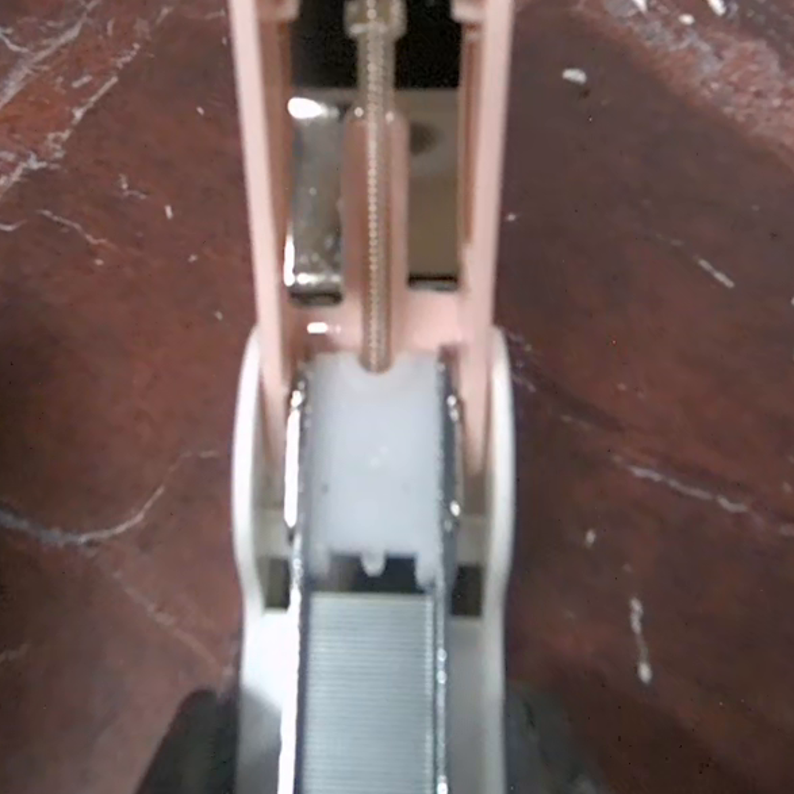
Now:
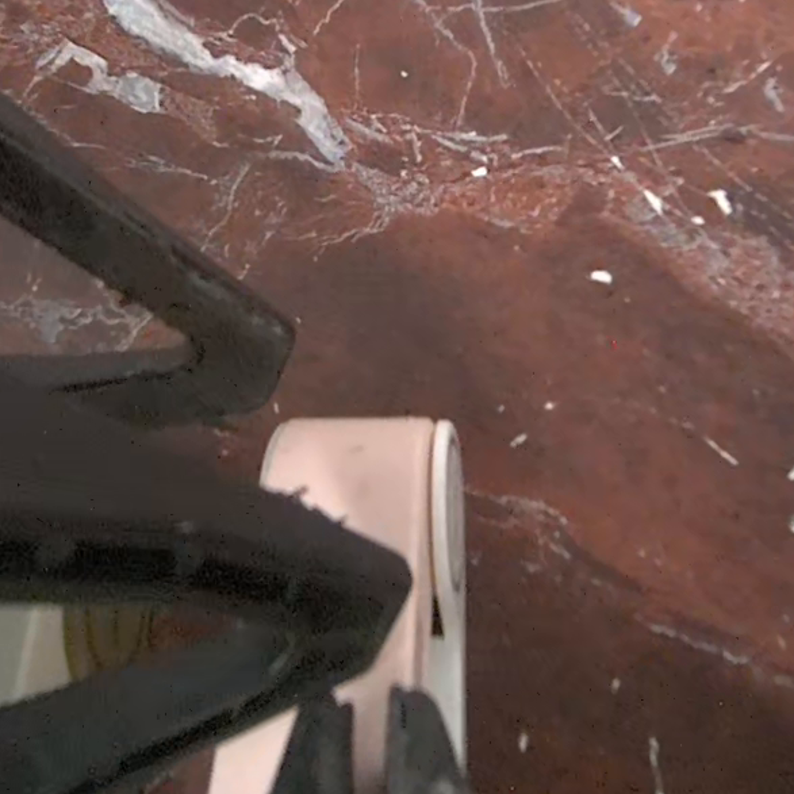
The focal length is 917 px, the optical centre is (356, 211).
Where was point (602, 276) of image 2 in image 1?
[575, 75]
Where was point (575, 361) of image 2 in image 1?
[543, 167]
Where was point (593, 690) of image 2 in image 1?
[563, 543]
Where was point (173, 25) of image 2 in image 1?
out of view
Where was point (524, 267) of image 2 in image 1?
hidden
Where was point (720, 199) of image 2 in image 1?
out of view
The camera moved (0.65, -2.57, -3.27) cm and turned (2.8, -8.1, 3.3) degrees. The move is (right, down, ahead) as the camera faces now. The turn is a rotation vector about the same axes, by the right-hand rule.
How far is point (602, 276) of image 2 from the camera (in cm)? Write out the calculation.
Match in image 1: (575, 75)
Lens distortion: small, but non-square pixels can throw off triangulation
Estimated depth ≈ 16.4 cm
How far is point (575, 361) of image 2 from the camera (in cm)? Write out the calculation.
Match in image 1: (543, 167)
Lens distortion: small, but non-square pixels can throw off triangulation
Estimated depth ≈ 15.7 cm
